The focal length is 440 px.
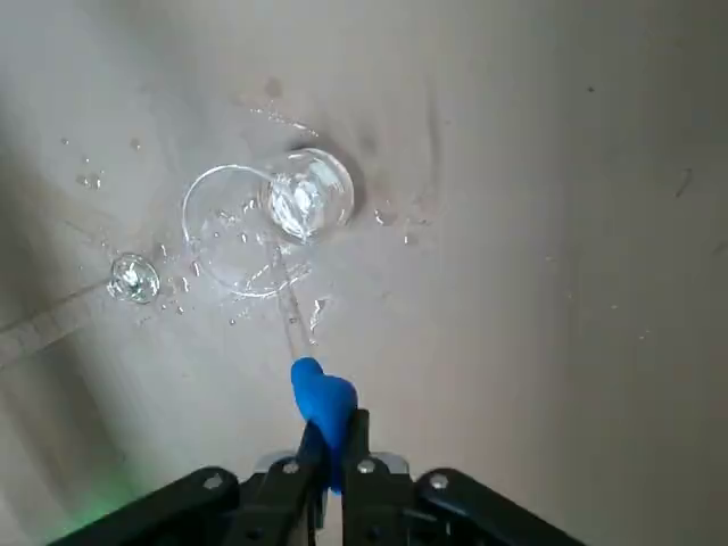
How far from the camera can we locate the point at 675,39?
0.291 metres

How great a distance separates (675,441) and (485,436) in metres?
0.168

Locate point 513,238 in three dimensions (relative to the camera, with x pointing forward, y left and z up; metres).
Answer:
(0.368, -0.124, 0.031)

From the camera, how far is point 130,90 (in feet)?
1.344

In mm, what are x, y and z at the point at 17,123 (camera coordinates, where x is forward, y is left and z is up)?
(457, 364, 159)

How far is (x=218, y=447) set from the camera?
561 millimetres

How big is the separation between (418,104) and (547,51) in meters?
0.099

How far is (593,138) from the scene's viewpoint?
0.325 metres

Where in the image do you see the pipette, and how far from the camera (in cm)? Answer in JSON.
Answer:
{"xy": [321, 402], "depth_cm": 13.9}

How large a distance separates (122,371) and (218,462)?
0.560 ft

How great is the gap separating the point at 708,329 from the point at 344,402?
35.4cm

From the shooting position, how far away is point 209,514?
3.82 inches

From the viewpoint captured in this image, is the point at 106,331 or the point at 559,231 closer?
the point at 559,231

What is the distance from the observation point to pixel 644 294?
0.356m

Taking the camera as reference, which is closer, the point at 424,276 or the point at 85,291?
the point at 424,276

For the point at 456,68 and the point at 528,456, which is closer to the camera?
the point at 456,68

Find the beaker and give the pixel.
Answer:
(253, 226)

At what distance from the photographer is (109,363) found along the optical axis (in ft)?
1.828

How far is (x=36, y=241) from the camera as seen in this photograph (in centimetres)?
51.3
